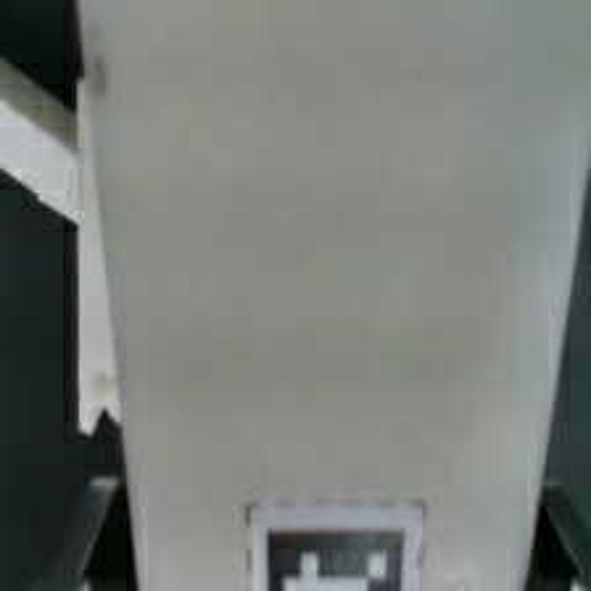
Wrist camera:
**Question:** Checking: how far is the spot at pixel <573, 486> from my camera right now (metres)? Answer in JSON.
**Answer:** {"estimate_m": 0.275}

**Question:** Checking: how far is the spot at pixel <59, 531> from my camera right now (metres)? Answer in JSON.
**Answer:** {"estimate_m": 0.296}

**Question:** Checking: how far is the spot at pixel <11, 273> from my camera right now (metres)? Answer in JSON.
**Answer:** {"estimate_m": 0.253}

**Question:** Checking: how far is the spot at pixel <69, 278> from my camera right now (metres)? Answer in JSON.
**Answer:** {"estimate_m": 0.252}

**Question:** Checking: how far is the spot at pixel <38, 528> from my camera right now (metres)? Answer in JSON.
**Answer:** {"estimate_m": 0.296}

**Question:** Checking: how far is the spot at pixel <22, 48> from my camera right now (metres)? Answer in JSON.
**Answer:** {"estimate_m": 0.225}

